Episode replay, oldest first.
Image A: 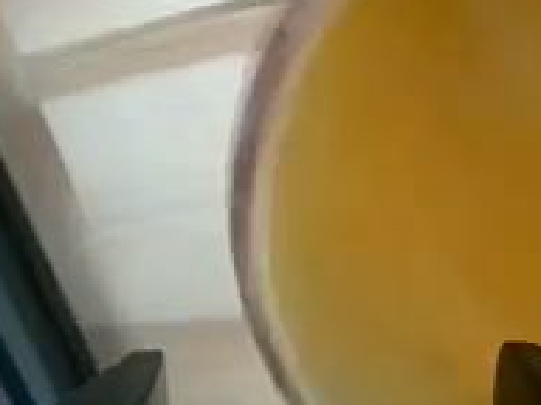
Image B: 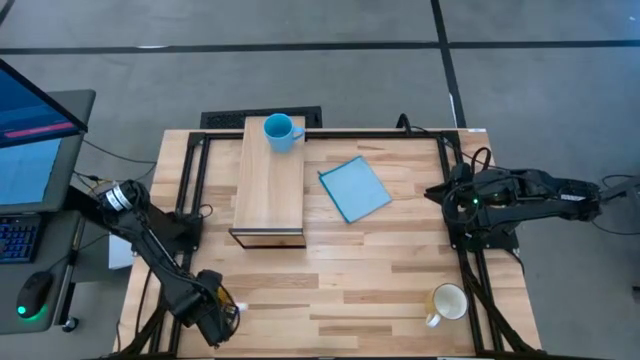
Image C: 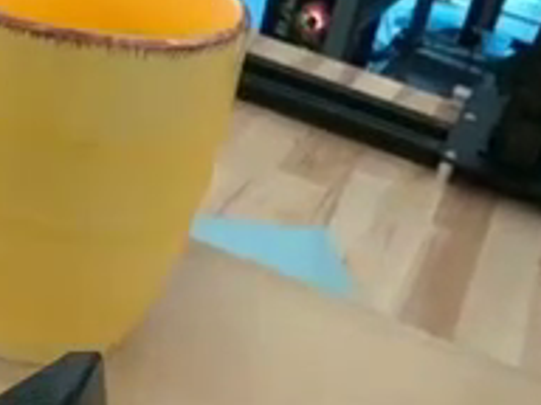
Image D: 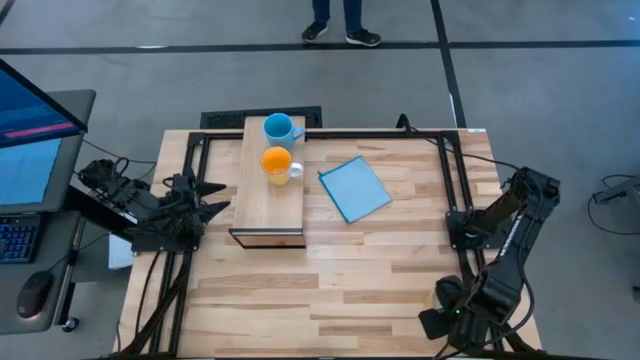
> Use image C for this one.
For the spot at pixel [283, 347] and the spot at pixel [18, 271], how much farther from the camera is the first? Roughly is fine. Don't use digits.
six centimetres
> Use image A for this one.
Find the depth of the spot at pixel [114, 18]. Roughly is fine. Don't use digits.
nineteen centimetres
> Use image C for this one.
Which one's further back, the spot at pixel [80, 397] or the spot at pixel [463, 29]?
the spot at pixel [463, 29]
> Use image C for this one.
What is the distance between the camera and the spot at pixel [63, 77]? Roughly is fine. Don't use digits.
twenty centimetres
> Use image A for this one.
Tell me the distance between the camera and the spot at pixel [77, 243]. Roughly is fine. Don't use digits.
twenty-two centimetres
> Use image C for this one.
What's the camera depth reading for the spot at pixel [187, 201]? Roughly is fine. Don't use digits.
twenty-four centimetres
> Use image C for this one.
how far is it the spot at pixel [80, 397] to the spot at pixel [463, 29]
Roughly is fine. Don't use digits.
three hundred forty-two centimetres
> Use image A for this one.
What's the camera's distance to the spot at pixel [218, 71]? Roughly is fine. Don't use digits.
nineteen centimetres
